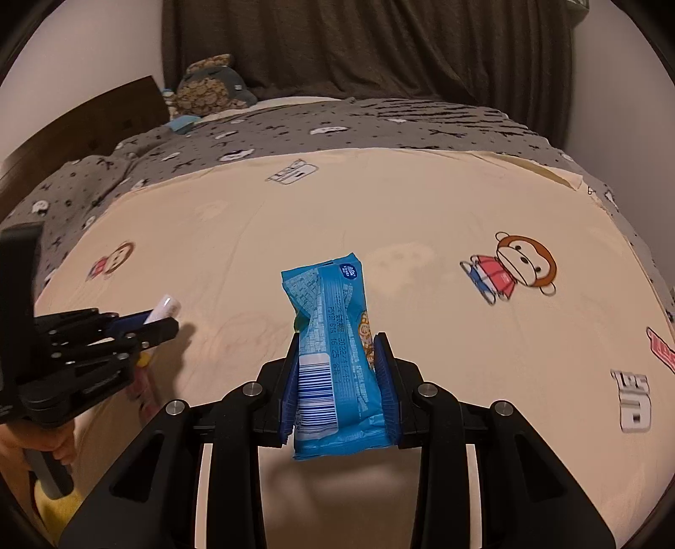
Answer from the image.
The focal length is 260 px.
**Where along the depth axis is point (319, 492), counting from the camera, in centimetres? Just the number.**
11.6

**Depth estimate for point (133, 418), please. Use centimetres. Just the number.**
14.8

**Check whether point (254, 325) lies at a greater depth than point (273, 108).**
No.

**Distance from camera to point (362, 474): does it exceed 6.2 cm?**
Yes.

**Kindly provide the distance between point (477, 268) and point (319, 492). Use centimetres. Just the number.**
22.5

